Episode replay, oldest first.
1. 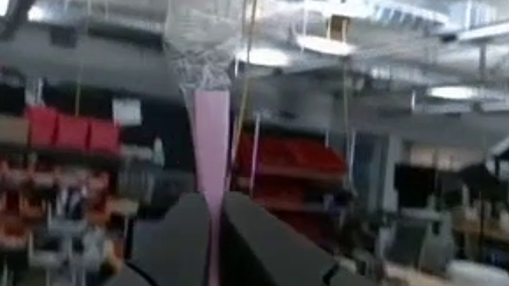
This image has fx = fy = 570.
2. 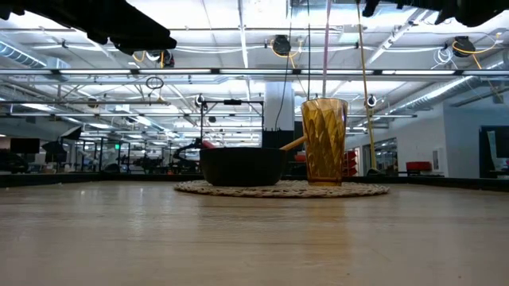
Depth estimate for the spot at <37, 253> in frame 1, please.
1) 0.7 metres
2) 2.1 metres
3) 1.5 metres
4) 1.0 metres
2)
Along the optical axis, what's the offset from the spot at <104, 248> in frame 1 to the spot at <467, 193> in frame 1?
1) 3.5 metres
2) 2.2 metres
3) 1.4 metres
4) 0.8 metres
1)
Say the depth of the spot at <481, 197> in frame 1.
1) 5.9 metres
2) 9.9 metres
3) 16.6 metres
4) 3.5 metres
1)
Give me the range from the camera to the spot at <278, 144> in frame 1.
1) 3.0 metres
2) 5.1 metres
2)
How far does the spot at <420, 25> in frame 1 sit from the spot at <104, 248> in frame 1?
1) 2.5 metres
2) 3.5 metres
2)
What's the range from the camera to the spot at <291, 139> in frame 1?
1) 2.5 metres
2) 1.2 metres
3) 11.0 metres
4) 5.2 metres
4)
